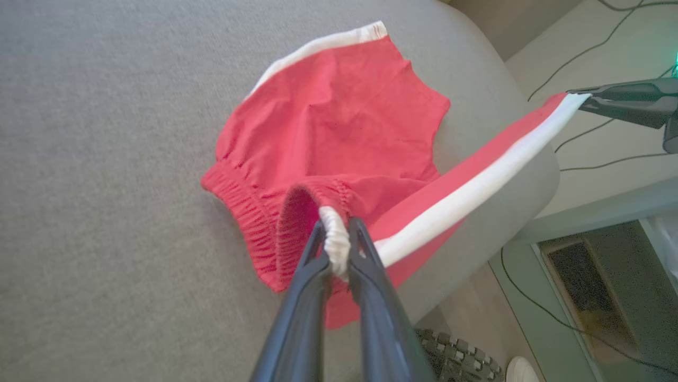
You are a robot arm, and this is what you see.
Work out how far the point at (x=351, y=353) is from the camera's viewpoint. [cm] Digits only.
21.3
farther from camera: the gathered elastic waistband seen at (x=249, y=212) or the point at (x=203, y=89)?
point at (x=203, y=89)
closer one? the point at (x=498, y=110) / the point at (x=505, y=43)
point at (x=498, y=110)
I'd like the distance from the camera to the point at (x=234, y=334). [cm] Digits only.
16.7
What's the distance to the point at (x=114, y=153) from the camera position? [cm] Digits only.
15.7
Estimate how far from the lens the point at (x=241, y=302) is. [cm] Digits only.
17.3
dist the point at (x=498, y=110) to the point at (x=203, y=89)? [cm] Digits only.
49.0
